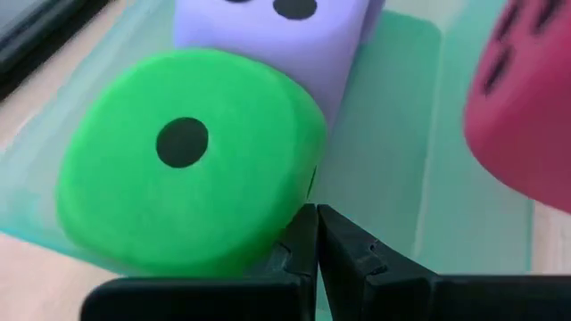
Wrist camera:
- the green die at pixel (x=186, y=160) L-R distance from jaws: 4.2 centimeters to the left
- fingertips → the purple die at pixel (x=277, y=36): 7.2 centimeters
- camera-to-green die at pixel (x=186, y=160) distance: 9.1 centimeters
